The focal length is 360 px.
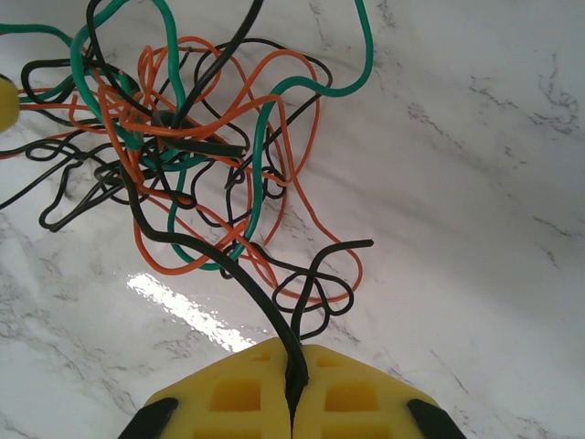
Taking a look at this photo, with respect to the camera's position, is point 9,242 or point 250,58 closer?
point 250,58

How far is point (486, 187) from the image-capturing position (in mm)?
161

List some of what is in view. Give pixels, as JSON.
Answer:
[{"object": "black wire", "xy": [237, 269]}]

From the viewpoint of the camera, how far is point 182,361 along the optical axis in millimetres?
197

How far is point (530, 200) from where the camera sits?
0.517ft

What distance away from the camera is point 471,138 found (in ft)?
0.53

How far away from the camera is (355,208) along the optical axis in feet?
0.57

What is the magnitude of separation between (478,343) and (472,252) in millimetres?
42

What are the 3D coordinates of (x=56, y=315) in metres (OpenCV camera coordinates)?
(-0.141, 0.056, 0.214)

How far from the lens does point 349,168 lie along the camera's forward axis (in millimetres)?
174

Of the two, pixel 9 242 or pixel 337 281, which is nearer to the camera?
pixel 337 281

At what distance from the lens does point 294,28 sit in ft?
0.58

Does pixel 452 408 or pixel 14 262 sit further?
pixel 14 262

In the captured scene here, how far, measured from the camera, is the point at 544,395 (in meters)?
0.16

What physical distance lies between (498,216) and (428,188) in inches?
1.29

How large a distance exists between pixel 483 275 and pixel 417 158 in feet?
0.20

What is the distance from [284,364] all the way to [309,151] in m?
0.12

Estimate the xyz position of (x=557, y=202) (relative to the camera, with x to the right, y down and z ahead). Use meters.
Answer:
(0.115, -0.009, 0.155)
